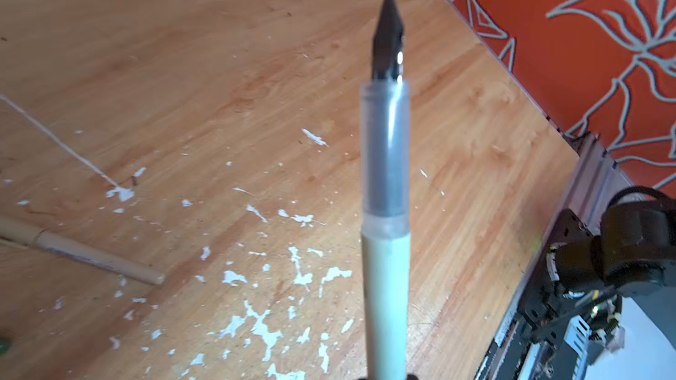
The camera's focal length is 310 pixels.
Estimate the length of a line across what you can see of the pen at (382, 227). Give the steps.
Physical span ~ 1.1 cm
Edge pixels: (361, 227), (409, 227)
Span in the image = 409 - 361 = 48 px
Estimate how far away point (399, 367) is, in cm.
8.2
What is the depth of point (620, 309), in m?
0.447
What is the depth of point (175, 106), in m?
0.290
